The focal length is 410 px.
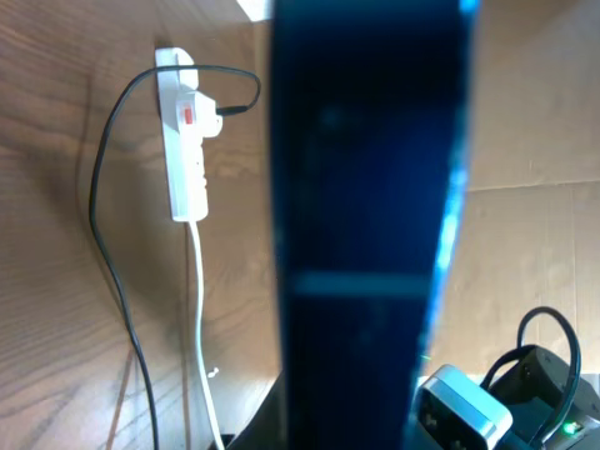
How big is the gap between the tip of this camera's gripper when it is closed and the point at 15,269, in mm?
282

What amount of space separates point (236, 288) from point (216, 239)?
118mm

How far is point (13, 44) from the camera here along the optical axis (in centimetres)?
30.4

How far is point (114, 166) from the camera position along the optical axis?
1.331ft

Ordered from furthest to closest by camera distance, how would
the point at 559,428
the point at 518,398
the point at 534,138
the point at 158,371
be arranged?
the point at 534,138 → the point at 158,371 → the point at 518,398 → the point at 559,428

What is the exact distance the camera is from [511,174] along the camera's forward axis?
2.605ft

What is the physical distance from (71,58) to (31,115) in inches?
2.96

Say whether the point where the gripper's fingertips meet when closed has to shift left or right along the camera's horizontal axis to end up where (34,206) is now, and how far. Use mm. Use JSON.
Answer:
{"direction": "left", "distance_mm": 200}

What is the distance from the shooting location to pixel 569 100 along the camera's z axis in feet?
2.47

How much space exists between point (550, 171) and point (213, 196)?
65.6cm

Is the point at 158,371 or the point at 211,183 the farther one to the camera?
the point at 211,183

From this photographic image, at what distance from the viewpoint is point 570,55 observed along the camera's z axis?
746mm

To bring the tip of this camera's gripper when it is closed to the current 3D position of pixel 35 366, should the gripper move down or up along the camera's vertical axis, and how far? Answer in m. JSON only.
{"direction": "down", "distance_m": 0.067}

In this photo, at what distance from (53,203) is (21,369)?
0.397 feet

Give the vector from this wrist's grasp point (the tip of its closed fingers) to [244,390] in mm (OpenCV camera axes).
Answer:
(-105, 259, 633)

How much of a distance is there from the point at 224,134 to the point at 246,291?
0.29 m

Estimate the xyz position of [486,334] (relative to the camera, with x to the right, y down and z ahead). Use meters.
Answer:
(0.401, 0.235, 0.835)

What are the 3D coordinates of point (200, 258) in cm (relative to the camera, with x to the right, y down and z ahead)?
(-13.8, 4.7, 58.6)

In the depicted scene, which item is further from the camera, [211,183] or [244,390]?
[244,390]

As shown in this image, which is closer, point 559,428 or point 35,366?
point 559,428

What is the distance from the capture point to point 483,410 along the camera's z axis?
0.595 ft

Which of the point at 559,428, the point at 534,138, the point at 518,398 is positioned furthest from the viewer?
the point at 534,138

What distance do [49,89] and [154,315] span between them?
242 mm

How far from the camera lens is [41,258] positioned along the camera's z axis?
0.32 meters

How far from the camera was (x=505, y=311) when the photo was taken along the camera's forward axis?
823 mm

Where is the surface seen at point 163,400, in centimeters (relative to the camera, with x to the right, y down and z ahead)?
(-15.0, 19.4, 46.2)

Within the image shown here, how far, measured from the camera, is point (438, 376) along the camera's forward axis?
0.642 feet
